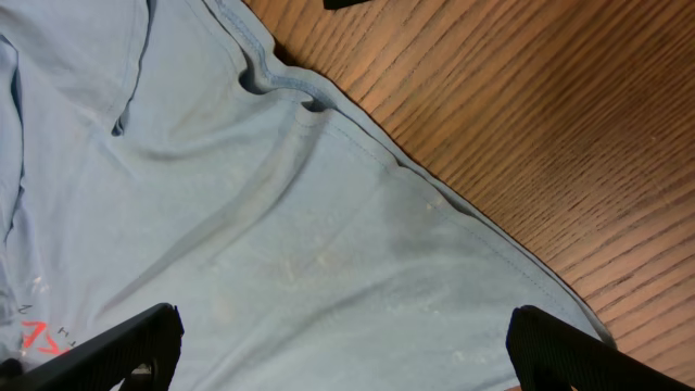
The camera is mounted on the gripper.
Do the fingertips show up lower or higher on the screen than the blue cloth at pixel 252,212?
Lower
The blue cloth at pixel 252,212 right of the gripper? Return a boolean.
False
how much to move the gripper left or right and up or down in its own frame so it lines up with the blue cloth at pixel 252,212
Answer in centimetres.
6.8 centimetres left, then 4.8 centimetres down
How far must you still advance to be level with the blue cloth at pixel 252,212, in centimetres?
15.7 centimetres
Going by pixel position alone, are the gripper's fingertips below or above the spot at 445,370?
Above
